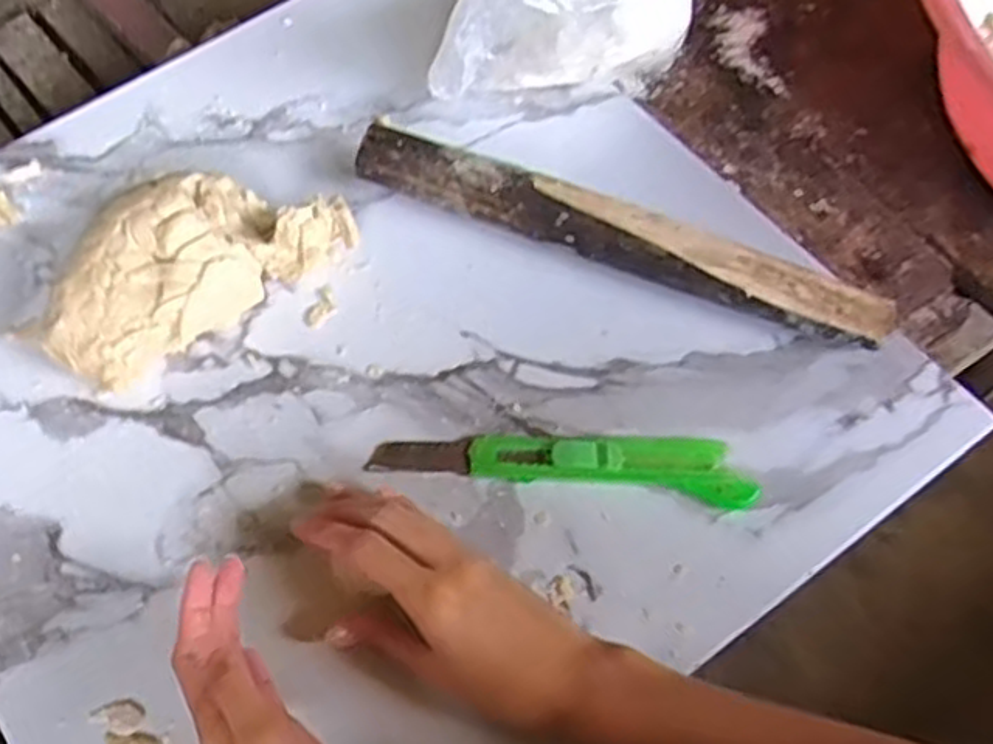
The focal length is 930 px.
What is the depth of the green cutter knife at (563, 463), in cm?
48.2
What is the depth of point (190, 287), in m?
0.495
